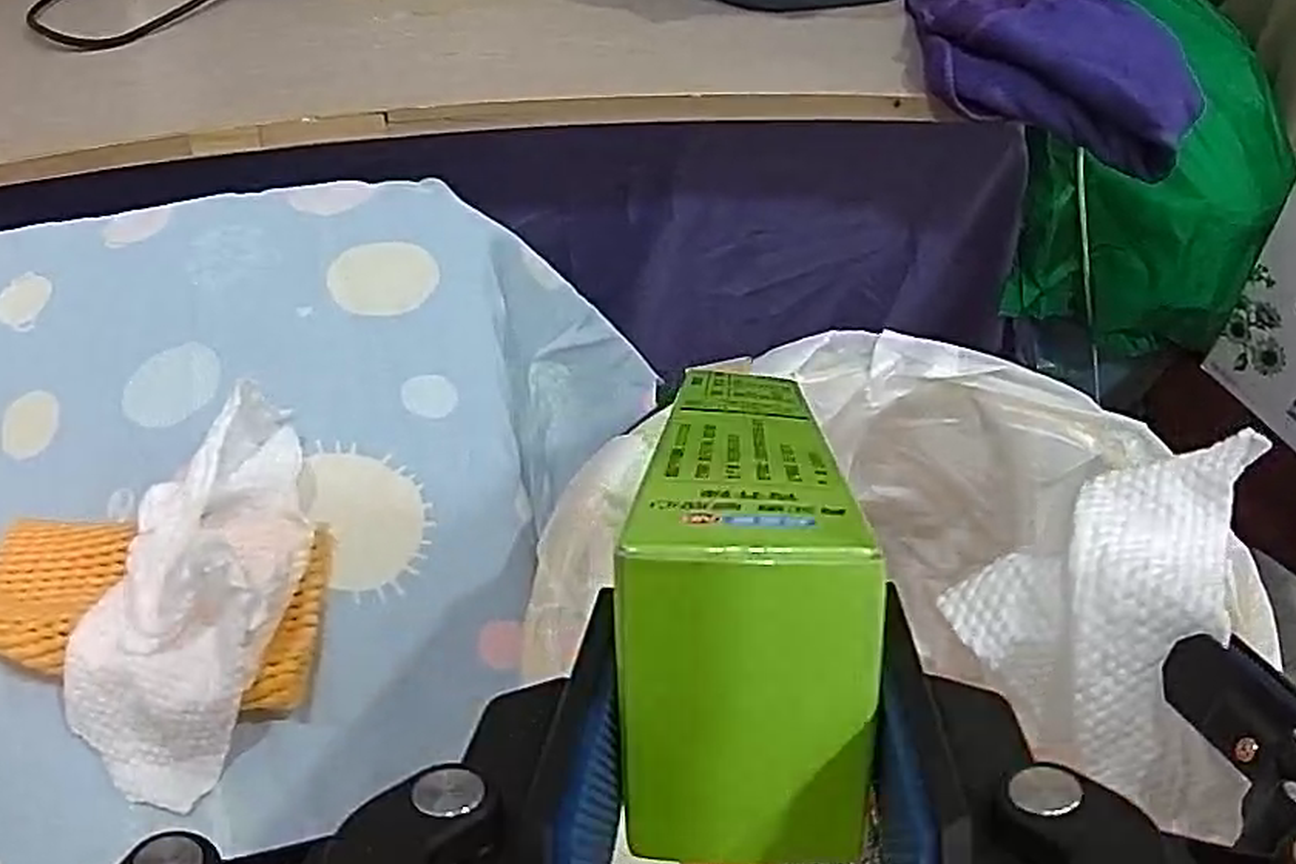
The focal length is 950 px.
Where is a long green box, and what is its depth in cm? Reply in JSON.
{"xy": [744, 571], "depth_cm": 9.6}
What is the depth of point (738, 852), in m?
0.096
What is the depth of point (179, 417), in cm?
33.6
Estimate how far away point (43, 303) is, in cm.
36.9
